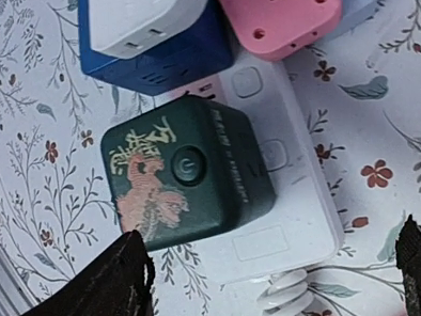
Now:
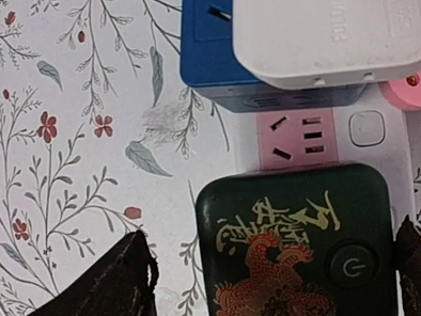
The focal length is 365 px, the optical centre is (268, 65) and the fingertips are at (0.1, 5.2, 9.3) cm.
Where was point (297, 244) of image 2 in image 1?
[153, 157]
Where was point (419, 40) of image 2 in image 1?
out of view
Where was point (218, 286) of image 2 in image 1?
[117, 199]
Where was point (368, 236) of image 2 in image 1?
[194, 142]
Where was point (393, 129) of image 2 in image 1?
[268, 78]
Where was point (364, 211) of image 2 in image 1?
[189, 125]
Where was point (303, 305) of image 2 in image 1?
[167, 203]
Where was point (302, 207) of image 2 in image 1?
[151, 130]
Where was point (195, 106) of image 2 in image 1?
[142, 104]
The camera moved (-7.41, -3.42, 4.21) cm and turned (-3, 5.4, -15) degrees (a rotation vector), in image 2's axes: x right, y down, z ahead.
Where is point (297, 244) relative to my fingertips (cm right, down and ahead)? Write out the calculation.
Match in image 1: (153, 157)
Lens distortion: noticeable, but triangulation still works here
Corrected for the turn = (153, 157) rotated by (3, -5.4, 15) degrees = (97, 102)
Parallax in x = 97 - 297 = -200 px
Pixels from centre = 97 - 268 = -171 px
Depth = (focal length * move right - pixels from centre * move ahead) / parallax = (365 * (-7.41) - (-171) * 4.21) / (-200) = (-2704.65 - (-719.91)) / (-200) = -1984.74 / (-200) = 9.9 cm
Right of the camera ~ 0.9 cm
Down from the camera ~ 5.3 cm
From the fingertips = (right, down, depth) - fingertips = (0.9, 5.3, 9.9) - (0.1, 5.2, 9.3) = (0.8, 0.1, 0.6) cm
Would closing now pinch that exact spot? yes
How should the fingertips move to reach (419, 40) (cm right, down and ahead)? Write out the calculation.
Match in image 1: out of view, so can't triangulate
Depth by eye ~ 7.9 cm
Right of the camera ~ 3.5 cm
Down from the camera ~ -0.6 cm
From the fingertips = (right, down, depth) - fingertips = (3.5, -0.6, 7.9) - (0.1, 5.2, 9.3) = (3.4, -5.8, -1.4) cm
Would closing now pinch that exact spot? no
